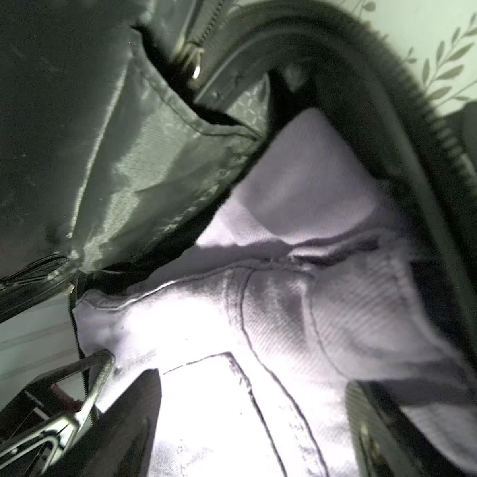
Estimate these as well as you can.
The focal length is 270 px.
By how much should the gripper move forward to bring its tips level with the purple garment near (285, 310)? 2.1 cm.
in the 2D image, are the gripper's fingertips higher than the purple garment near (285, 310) No.
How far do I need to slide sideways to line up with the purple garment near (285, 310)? 1.3 cm right.
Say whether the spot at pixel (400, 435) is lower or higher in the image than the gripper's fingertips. Lower.
